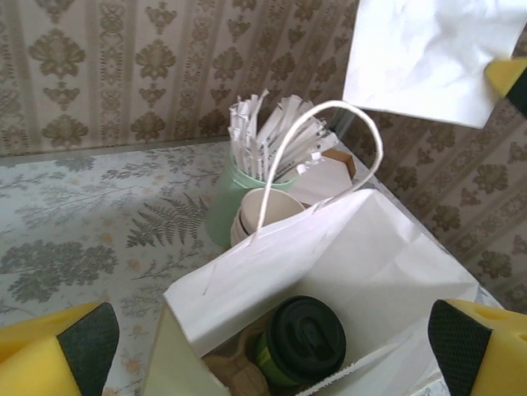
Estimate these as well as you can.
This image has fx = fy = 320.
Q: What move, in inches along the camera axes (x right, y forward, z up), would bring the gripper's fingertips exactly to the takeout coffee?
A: (1.5, 9.1, -4.3)
